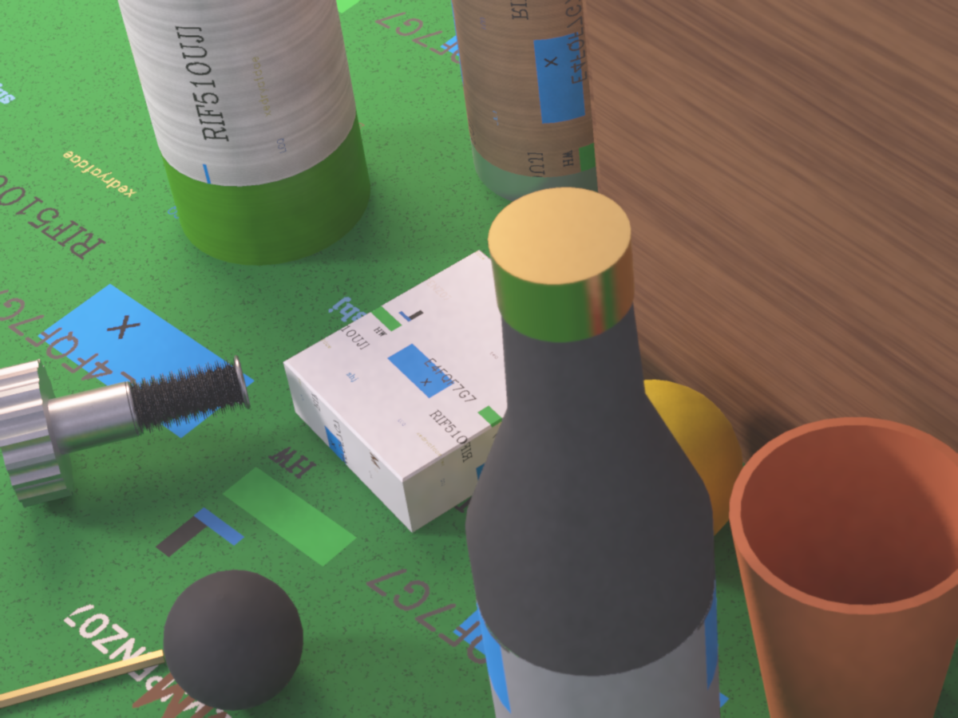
- farthest of the bolt near 96,419 and the bottle near 586,489: The bolt.
- depth order point 911,628 vs point 595,147 - farther: Point 595,147.
- 3D distance between the ball near 233,640 and the bottle near 586,489: 184 mm.
- the ball near 233,640 camera range: 609 mm.
